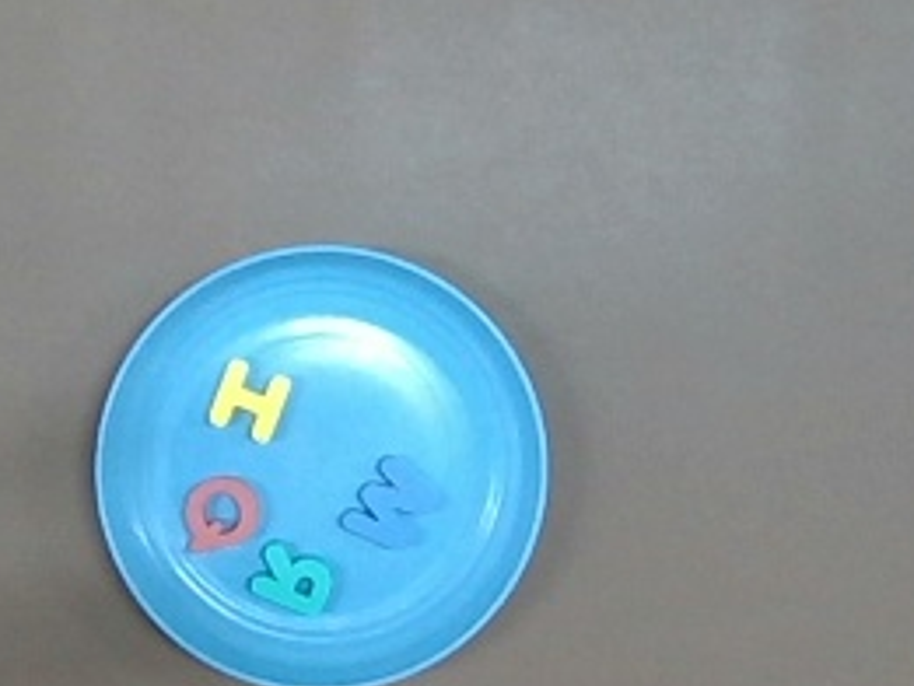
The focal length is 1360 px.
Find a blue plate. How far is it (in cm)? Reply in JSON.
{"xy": [323, 428], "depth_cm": 61.0}
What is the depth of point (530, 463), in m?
0.60
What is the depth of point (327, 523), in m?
0.61
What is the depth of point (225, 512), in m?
0.61
